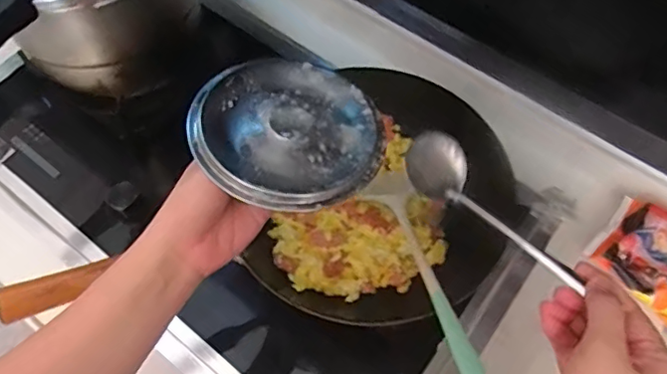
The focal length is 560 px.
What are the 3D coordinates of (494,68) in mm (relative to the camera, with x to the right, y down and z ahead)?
(245, -182, 857)

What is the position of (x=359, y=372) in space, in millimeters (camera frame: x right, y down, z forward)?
(39, 275, 833)

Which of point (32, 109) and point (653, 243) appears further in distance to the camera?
point (32, 109)

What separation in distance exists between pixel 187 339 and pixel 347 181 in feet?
1.59

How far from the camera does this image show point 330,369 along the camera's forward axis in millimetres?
835

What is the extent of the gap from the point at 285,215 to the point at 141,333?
255mm

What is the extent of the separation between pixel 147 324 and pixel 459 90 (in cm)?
50.6

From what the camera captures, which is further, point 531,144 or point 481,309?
point 531,144

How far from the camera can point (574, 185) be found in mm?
725

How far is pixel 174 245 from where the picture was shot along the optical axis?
0.41 meters

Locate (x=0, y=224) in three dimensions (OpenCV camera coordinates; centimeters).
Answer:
(-95.6, 10.7, 161.3)

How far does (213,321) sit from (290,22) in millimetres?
507

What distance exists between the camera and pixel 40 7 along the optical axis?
564 mm

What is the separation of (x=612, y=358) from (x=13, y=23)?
1.914ft

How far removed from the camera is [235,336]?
0.81 meters

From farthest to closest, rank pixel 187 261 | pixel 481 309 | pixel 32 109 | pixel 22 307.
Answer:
pixel 32 109 > pixel 481 309 > pixel 22 307 > pixel 187 261

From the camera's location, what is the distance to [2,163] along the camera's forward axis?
0.76 m

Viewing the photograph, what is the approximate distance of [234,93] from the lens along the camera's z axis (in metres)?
0.46

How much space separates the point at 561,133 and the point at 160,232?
53.6 cm

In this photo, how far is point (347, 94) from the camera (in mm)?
470

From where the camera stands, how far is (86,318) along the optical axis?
15.31 inches

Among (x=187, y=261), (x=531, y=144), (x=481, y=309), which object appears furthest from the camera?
(x=531, y=144)
